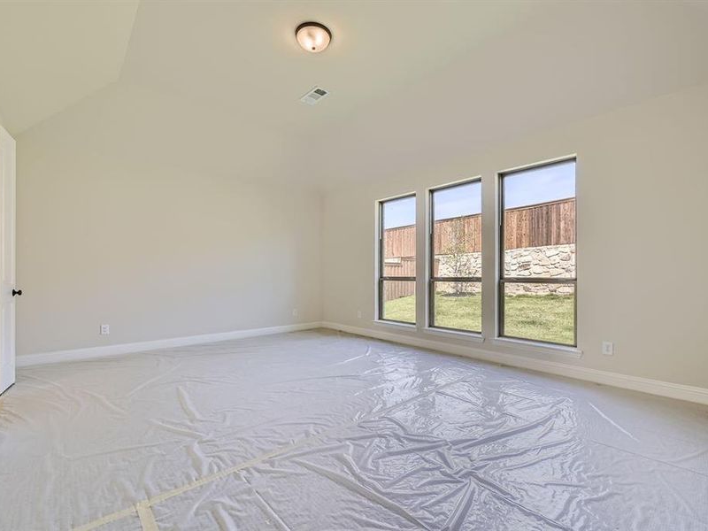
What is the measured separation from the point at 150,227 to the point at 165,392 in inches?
102

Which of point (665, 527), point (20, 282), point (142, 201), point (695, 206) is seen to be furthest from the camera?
point (142, 201)

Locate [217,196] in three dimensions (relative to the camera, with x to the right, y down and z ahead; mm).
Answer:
(-2097, -1056, 5327)

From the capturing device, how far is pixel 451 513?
5.06 ft

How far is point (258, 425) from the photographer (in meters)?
2.43

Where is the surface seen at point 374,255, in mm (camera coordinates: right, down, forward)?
(352, -169, 5698)

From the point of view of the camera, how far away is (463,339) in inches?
174

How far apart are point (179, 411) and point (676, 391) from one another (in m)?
4.09

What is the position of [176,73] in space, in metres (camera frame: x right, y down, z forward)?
(-1.74, -1.90, 3.42)

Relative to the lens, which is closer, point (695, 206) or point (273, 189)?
point (695, 206)

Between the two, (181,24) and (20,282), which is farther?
(20,282)

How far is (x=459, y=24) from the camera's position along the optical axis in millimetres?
2762

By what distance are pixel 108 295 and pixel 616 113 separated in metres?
6.00

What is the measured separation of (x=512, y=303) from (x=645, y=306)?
1.28m

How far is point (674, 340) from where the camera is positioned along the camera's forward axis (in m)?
2.90

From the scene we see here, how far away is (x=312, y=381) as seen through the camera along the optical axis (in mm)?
3371

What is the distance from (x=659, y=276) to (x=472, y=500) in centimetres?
273

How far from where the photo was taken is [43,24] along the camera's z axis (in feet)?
7.54

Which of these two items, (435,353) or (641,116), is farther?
(435,353)

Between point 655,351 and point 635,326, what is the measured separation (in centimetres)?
25

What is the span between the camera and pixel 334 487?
1.74 meters

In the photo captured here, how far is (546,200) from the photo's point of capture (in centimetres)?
380

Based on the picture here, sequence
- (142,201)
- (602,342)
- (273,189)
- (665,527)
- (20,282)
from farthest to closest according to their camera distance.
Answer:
(273,189) > (142,201) > (20,282) > (602,342) > (665,527)
